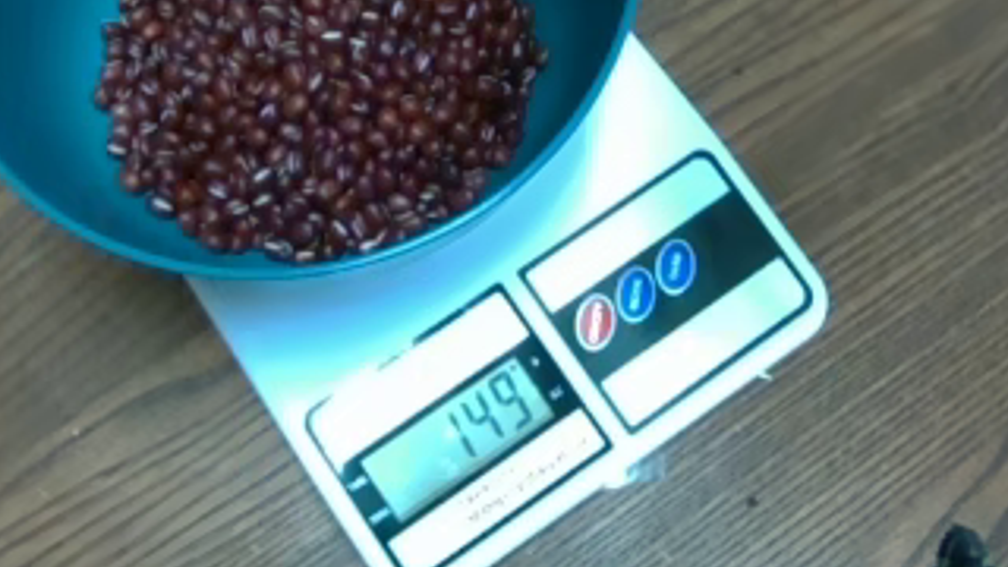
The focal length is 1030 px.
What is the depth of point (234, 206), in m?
0.272
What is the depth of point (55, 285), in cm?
32.1
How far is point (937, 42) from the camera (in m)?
0.335
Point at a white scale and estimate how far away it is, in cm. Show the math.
Pixel: (480, 370)
Edge pixels: (298, 454), (735, 168)
Size in pixels = √((735 - 298)² + (454 - 168)²) = 522 px
Physical size ≈ 15.2 cm
Distance = focal length · physical size / size in pixels = 1030 · 15.2 / 522 = 30.0 cm
